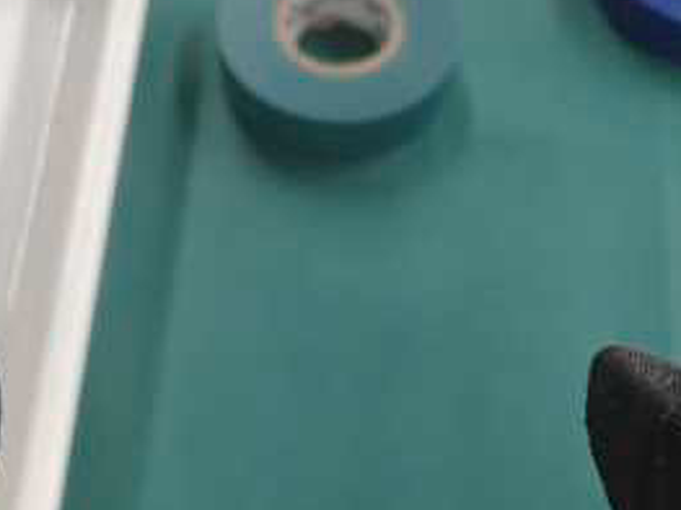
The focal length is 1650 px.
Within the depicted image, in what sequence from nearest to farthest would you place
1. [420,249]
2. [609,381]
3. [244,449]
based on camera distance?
[609,381], [244,449], [420,249]

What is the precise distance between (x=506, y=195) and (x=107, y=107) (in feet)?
0.391

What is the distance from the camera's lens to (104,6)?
46.7 centimetres

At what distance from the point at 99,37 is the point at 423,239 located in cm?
10.7

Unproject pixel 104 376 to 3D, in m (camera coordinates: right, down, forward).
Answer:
(-0.063, 0.033, 0.438)

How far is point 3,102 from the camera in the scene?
19.11 inches

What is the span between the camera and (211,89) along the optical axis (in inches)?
19.38

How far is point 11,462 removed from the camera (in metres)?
0.412

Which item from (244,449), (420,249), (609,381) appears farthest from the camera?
(420,249)

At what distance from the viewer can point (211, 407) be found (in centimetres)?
43.4

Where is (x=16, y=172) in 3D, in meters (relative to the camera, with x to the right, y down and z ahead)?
(-0.093, -0.024, 0.472)

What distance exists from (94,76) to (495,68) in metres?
0.126

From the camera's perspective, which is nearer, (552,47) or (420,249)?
(420,249)

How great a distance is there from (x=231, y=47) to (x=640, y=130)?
0.124 metres

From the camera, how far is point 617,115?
19.56 inches

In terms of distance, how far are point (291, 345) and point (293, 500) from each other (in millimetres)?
46

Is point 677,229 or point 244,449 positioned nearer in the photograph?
point 244,449

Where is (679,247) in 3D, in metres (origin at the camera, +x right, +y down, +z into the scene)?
(0.096, -0.002, 0.472)

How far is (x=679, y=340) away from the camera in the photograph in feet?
1.492

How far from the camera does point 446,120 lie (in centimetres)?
49.1

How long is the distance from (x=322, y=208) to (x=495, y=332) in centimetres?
6.2

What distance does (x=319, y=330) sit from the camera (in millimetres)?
450
